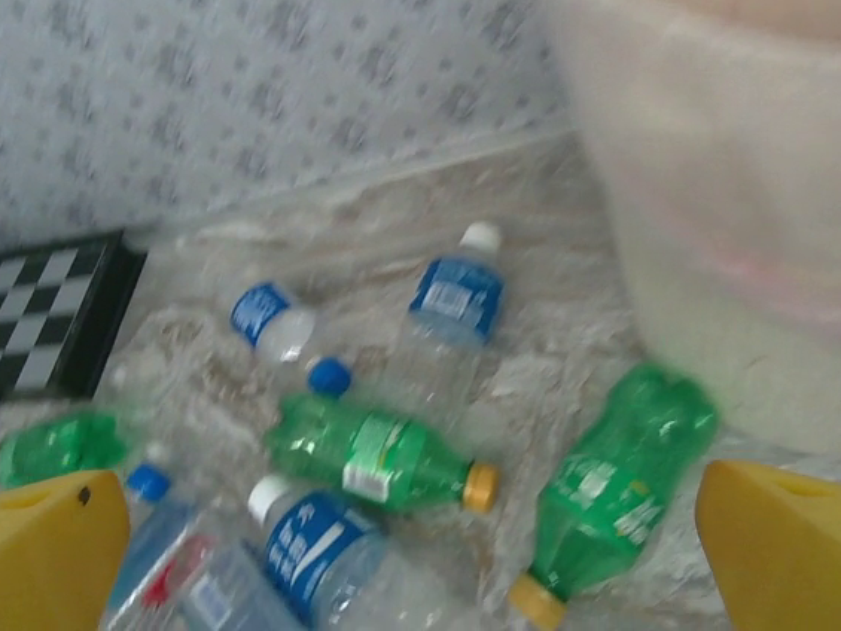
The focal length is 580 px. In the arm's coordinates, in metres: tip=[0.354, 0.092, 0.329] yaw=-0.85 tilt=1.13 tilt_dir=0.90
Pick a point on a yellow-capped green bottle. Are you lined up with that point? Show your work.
Yellow-capped green bottle: pixel (605, 488)
Going straight down, the gripper lands: below the picture
Offset right in the picture ≈ 0.020 m
Offset up in the picture ≈ 0.069 m
Picture right, in the arm's axes = (cos(yaw), sin(yaw)) = (cos(-0.85), sin(-0.85)) = (0.660, -0.751)
Picture up, in the arm's axes = (-sin(yaw), cos(yaw)) = (0.751, 0.660)
Move = offset right × picture right + offset up × picture up = 0.020 × (0.660, -0.751) + 0.069 × (0.751, 0.660) = (0.065, 0.031) m
Target = tip + move = (0.354, 0.092) + (0.065, 0.031) = (0.419, 0.123) m
Distance to move = √(0.065² + 0.031²) = 0.072 m
Lined up (within 0.02 m)? 0.072 ≥ 0.02, so no
